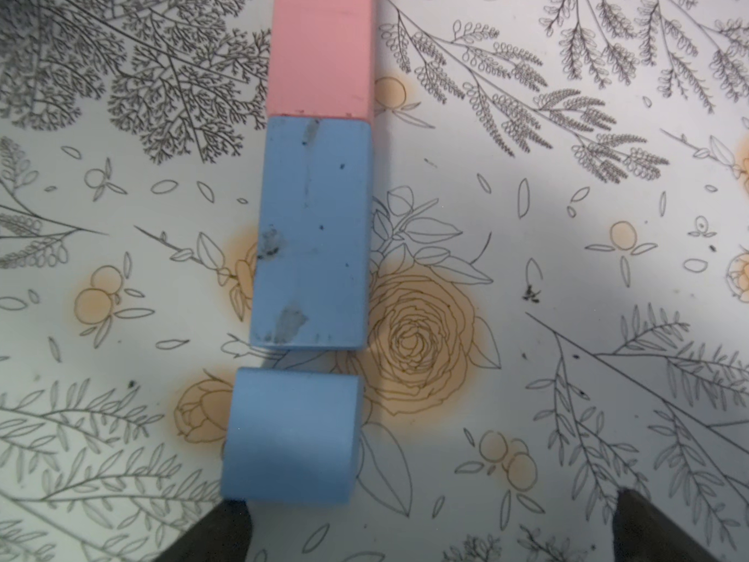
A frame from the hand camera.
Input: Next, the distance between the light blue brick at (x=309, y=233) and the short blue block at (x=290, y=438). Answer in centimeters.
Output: 5.1 cm
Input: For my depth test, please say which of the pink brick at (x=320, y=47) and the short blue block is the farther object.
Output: the pink brick
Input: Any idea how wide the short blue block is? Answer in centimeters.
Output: 3.2 cm
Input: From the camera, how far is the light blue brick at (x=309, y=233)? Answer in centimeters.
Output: 10.2 cm
